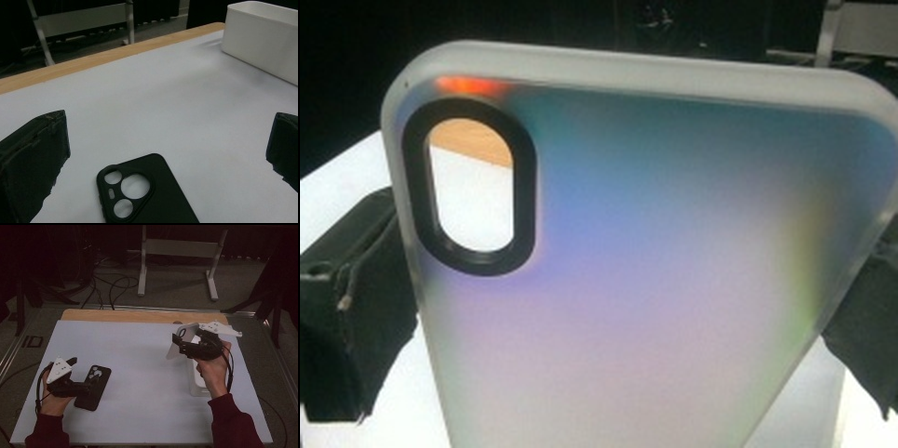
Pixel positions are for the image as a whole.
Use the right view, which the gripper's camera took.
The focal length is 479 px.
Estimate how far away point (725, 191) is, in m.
0.064
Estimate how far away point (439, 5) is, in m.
1.462
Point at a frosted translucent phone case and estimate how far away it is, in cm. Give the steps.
Position in the image: (668, 262)
Edges: (404, 244), (874, 244)
Size in the image = 874 - 404 = 470 px
True size ~ 6.9 cm
Distance = focal length * true size / size in the image = 479 * 6.9 / 470 = 7.0 cm
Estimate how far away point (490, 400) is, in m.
0.097
